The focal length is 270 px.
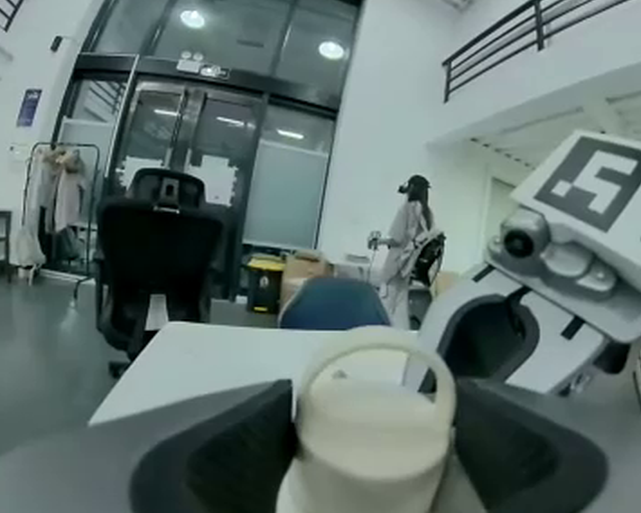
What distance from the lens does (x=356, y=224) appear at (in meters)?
3.113

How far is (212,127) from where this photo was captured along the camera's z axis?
116.52 inches

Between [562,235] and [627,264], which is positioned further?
[562,235]

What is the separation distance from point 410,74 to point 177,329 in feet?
12.460

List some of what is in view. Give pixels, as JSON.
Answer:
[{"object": "cream drink container", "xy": [365, 481]}]

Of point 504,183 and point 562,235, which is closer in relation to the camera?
point 562,235

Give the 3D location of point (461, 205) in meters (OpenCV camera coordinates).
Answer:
(1.898, -0.709, 3.322)

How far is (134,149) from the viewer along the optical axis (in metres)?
2.797

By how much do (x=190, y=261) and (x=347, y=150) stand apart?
2422 mm

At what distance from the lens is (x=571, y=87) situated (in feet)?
4.041

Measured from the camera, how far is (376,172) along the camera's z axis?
3.093 metres

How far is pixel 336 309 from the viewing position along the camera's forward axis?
1055mm

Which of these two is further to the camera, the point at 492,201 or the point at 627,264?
the point at 492,201

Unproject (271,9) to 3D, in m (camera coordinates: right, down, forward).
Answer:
(-0.795, -3.223, 2.881)

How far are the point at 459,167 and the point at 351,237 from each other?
1829 mm

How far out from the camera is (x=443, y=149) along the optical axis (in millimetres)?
3187

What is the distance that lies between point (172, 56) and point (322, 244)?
2.970 metres

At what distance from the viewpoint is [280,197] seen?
3.218 m
